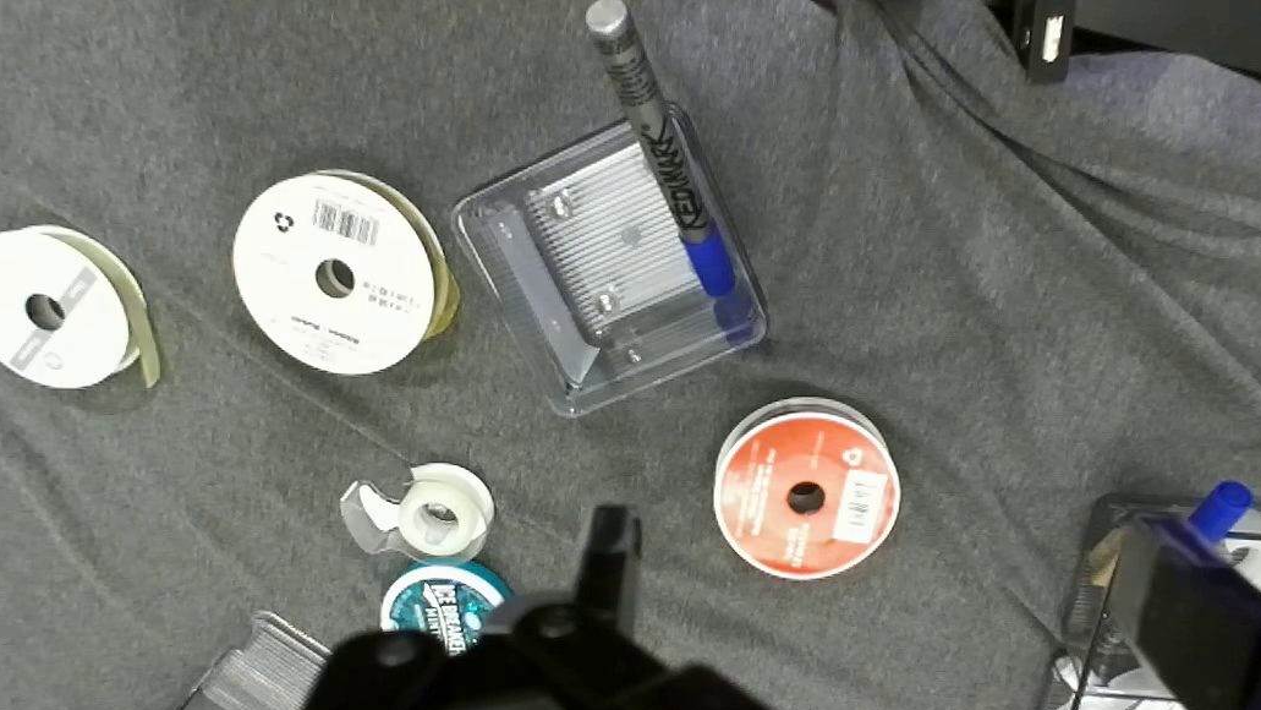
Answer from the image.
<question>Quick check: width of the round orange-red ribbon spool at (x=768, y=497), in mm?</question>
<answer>About 103 mm</answer>
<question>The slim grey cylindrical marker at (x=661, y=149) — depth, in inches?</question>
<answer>About 13.2 in</answer>
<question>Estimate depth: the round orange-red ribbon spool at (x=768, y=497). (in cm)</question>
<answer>About 49.8 cm</answer>
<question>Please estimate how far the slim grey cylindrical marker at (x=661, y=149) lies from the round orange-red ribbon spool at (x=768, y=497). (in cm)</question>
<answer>About 22.0 cm</answer>
